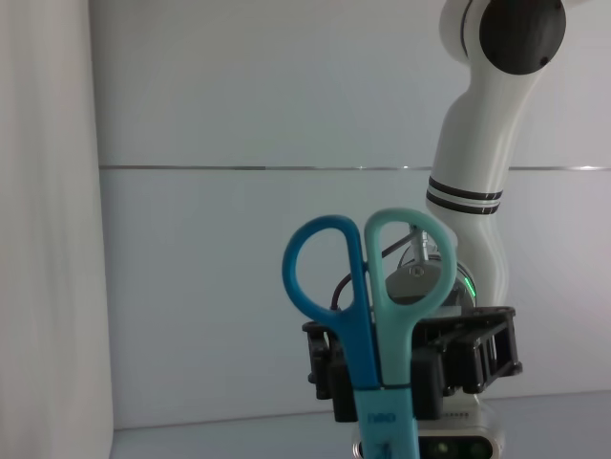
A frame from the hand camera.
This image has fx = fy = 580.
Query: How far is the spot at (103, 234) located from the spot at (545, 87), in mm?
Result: 640 millimetres
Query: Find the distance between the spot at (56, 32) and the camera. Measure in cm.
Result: 53.1 centimetres
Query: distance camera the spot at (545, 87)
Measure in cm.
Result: 81.9 centimetres
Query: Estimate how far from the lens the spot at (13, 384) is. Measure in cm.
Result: 40.1 centimetres
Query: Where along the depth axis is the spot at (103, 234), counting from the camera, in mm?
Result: 770 millimetres
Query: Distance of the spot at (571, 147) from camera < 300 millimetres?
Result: no
